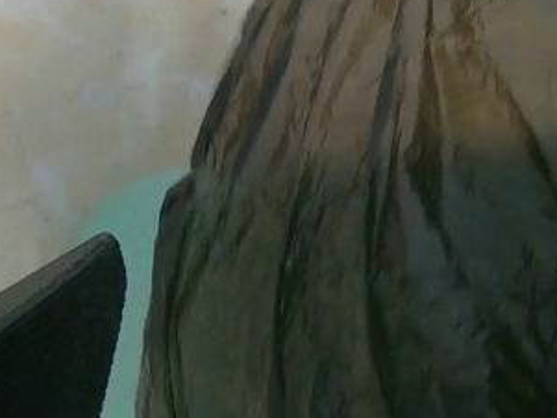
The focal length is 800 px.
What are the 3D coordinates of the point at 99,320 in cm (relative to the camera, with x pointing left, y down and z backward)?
(3.0, 1.8, -13.8)

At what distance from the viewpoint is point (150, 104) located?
375mm

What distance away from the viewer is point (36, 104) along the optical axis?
1.118 feet

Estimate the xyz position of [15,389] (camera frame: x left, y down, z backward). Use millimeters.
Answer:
(33, 22, -104)

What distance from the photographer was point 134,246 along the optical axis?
1.187ft

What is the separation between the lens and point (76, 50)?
1.153 ft

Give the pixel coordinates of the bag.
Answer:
[470, 172]

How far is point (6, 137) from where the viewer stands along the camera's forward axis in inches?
13.10

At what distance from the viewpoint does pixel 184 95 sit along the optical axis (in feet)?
1.265

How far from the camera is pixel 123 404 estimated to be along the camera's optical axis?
0.358m

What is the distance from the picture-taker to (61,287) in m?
0.120
